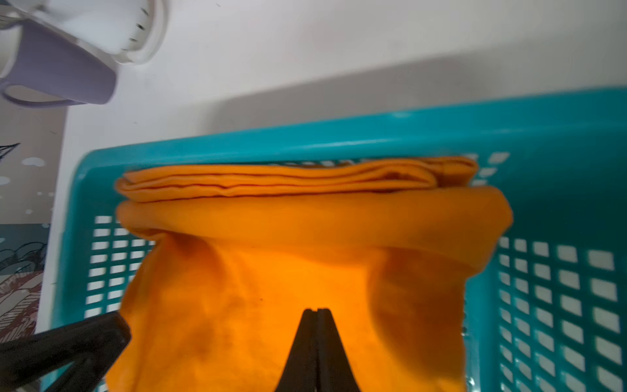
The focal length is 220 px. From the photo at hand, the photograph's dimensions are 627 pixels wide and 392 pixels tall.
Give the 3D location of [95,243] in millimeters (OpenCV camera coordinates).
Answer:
(-182, 38, 184)

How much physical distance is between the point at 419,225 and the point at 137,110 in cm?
40.7

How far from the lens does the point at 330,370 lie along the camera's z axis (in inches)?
2.43

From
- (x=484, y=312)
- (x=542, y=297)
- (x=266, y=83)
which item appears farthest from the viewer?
(x=266, y=83)

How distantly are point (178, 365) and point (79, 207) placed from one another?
0.453 feet

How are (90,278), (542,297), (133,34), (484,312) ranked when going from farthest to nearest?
(133,34), (90,278), (484,312), (542,297)

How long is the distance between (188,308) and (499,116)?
211 mm

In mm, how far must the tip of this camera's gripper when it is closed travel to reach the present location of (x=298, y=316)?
63

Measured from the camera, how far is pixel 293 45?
0.779ft

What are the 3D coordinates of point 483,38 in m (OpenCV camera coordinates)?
(0.136, -0.116, 0.174)

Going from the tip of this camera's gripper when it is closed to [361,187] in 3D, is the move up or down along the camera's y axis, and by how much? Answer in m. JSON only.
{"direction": "up", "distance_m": 0.054}

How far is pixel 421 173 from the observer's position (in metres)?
0.104

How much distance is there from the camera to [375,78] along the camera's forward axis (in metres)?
0.202

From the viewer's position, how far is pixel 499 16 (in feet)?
0.564

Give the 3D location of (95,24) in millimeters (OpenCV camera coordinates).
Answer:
(-271, -198, 274)

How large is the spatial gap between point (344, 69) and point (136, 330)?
26.3cm

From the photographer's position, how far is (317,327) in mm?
79

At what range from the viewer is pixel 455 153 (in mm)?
96

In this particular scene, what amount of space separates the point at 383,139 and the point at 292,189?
54 mm

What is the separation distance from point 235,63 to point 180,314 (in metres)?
0.253

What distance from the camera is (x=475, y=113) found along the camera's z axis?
8.4 centimetres

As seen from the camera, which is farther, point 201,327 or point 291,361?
point 201,327

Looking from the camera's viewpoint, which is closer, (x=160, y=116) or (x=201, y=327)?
(x=201, y=327)

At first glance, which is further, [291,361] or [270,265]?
[270,265]

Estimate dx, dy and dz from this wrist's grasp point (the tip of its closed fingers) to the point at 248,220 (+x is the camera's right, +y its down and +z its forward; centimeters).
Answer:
(-3.8, -3.7, 3.2)

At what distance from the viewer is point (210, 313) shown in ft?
0.539

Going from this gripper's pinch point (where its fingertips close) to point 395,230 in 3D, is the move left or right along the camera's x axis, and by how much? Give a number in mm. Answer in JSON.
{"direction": "right", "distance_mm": 40}
